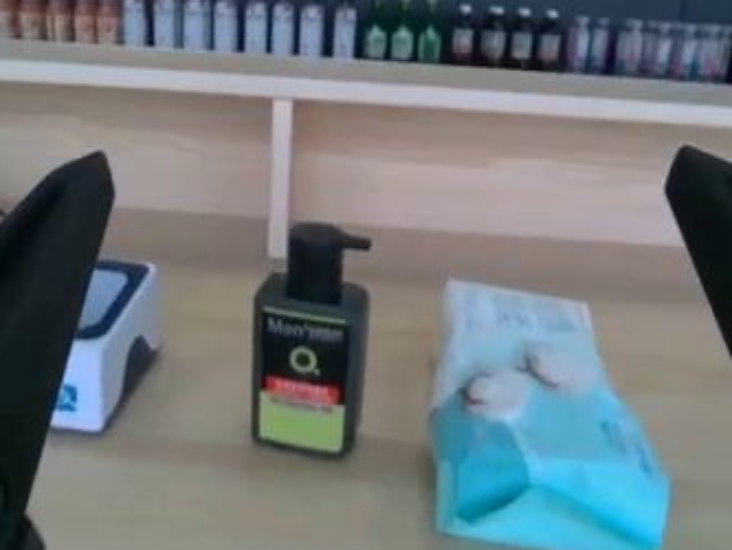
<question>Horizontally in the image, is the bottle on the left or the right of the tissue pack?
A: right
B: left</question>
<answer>B</answer>
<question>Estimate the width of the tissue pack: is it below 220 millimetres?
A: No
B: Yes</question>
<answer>B</answer>
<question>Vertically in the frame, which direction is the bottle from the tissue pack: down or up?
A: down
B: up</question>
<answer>B</answer>
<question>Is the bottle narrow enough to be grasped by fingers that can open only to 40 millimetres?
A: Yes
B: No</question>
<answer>B</answer>
